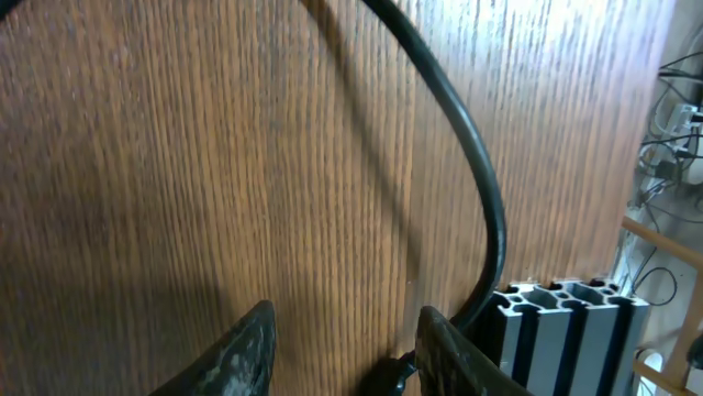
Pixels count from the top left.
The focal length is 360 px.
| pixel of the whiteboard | can't see any whiteboard |
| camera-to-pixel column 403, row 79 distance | 5in |
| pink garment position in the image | not in frame |
